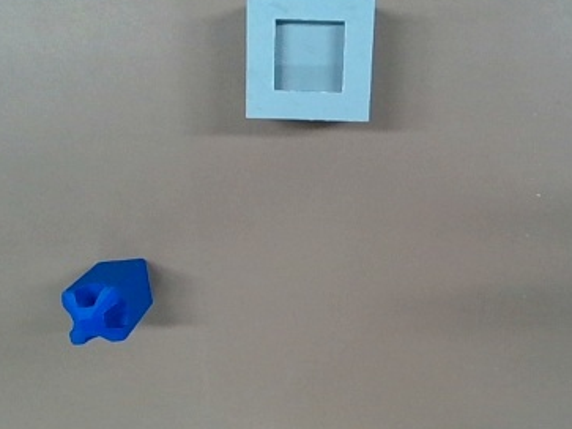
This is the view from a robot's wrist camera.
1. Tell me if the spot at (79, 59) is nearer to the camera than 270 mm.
no
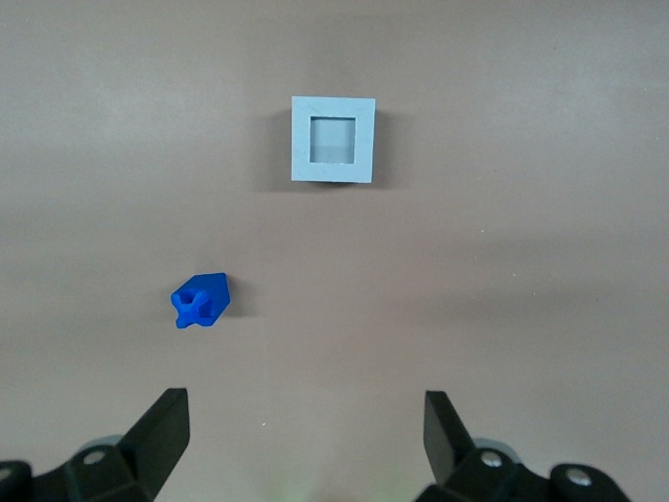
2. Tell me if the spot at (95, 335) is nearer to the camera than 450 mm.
no
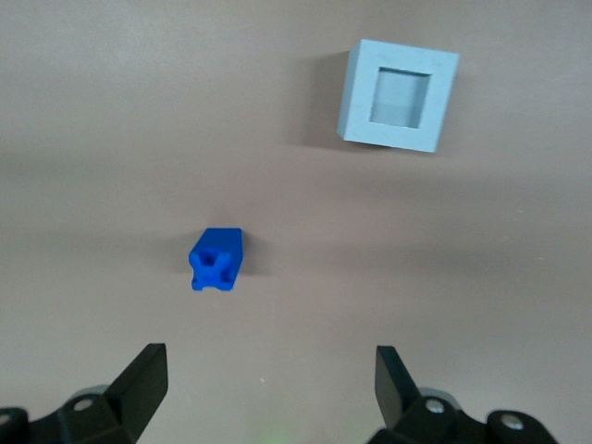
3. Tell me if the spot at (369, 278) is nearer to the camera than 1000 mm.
yes
